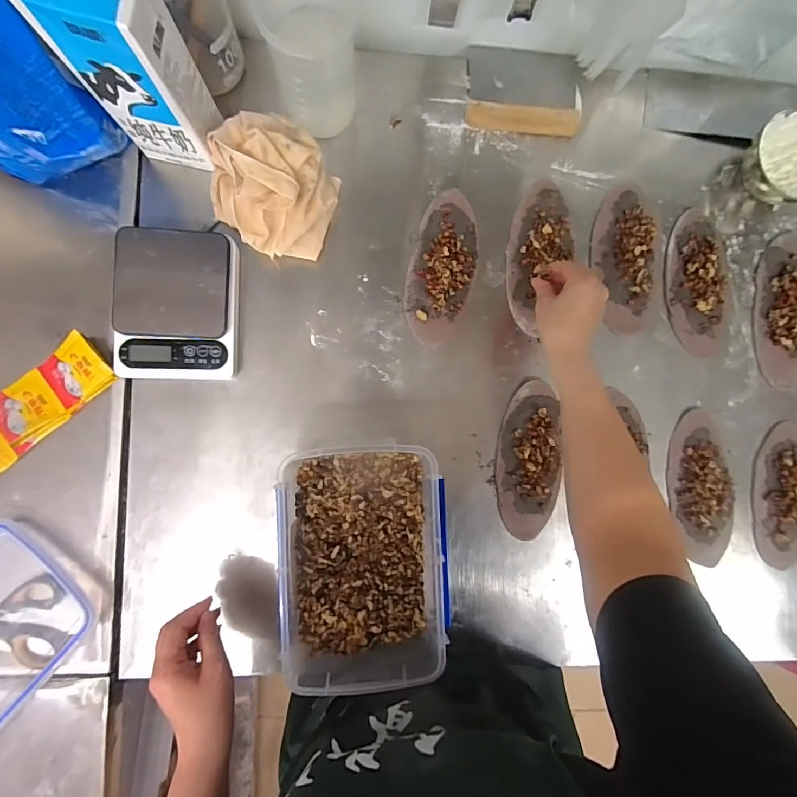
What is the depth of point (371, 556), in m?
0.430
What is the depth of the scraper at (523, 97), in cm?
53.3
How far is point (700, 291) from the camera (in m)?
0.533
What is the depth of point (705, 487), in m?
0.522
